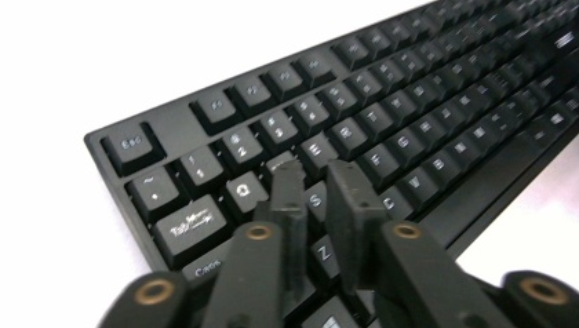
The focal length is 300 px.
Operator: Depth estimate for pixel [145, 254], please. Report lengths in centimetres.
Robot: ~10.5 cm
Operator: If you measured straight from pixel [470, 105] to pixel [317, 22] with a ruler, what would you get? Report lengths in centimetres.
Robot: ~11.2 cm
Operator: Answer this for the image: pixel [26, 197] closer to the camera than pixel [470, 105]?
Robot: Yes
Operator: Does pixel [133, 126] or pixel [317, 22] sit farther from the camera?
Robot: Pixel [317, 22]
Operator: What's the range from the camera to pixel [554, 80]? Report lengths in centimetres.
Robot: ~19.9 cm
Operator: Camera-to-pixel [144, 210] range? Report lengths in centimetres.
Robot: ~10.9 cm
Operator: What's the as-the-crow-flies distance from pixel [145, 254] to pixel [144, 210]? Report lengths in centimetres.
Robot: ~1.6 cm
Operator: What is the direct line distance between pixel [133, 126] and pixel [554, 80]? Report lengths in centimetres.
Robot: ~25.7 cm
